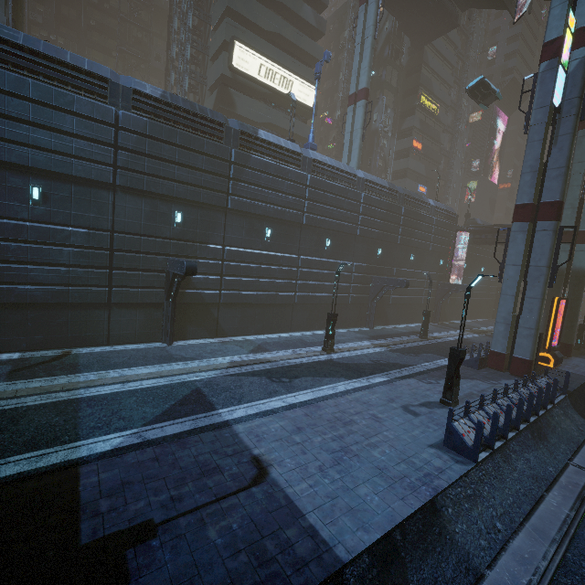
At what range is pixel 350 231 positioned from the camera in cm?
2475

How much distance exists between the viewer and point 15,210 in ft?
42.0

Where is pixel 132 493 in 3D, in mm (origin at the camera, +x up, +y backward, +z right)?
(-4392, -6402, -3511)

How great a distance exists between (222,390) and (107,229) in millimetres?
10348

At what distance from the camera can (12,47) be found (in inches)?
485

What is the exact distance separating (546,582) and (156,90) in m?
23.5

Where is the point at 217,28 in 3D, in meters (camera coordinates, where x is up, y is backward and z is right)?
(27.43, -30.42, -7.84)

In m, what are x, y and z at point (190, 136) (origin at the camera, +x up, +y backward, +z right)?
(8.70, -16.33, -5.69)

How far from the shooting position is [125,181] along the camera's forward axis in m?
14.8

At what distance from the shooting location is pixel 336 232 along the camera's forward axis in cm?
2414

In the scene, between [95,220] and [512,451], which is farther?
[95,220]

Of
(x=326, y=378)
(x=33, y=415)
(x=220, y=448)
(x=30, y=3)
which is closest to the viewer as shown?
(x=220, y=448)

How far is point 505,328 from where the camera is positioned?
58.6ft

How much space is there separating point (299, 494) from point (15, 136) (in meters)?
17.2

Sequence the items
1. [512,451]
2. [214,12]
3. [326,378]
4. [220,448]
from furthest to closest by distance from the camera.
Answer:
[214,12] > [326,378] > [512,451] > [220,448]

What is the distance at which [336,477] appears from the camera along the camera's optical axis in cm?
752

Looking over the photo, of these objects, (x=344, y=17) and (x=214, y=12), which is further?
(x=344, y=17)

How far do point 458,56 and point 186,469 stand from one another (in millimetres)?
68187

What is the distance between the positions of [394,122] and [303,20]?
1930 centimetres

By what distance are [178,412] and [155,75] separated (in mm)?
58454

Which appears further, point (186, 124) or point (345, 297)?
point (345, 297)

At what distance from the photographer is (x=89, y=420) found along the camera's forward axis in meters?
8.88

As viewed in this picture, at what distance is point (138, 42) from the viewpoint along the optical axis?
45969 mm
